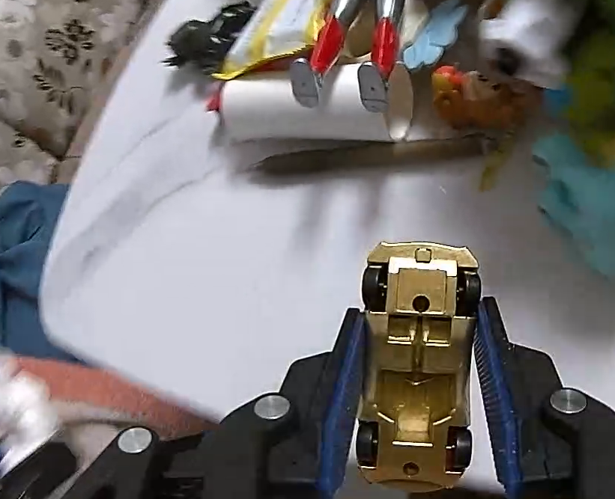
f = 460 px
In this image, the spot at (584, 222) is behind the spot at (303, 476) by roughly 62 mm.
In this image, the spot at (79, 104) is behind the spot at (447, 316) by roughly 1131 mm.
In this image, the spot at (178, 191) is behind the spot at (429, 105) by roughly 82 mm.
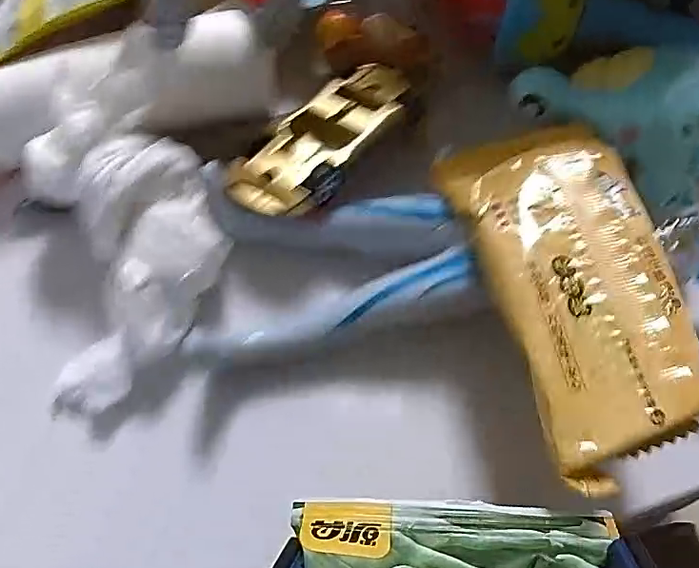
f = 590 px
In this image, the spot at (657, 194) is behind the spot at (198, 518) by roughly 29 mm.
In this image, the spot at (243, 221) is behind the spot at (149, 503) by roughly 29 mm.
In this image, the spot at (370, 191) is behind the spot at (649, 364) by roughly 65 mm.
